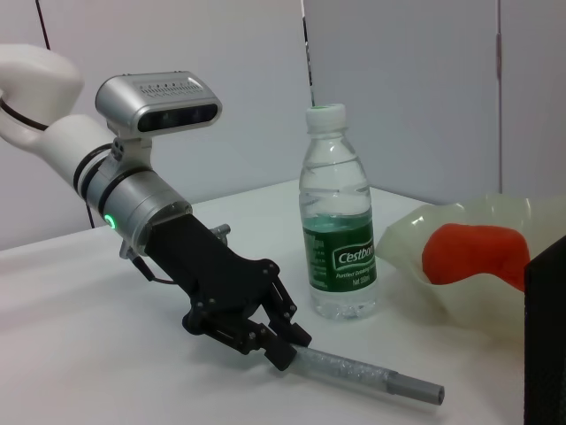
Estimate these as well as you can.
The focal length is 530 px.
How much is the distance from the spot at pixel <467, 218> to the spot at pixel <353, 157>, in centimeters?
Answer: Somewhere around 17.1 centimeters.
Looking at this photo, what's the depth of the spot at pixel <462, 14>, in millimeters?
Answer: It's 616 millimeters away.
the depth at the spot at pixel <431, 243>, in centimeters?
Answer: 45.6 centimeters, roughly.
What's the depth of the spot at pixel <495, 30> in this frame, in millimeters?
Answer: Estimated at 581 millimeters.
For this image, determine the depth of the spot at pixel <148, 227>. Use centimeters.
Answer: It's 38.9 centimeters away.
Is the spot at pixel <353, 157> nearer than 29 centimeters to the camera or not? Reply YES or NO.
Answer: NO
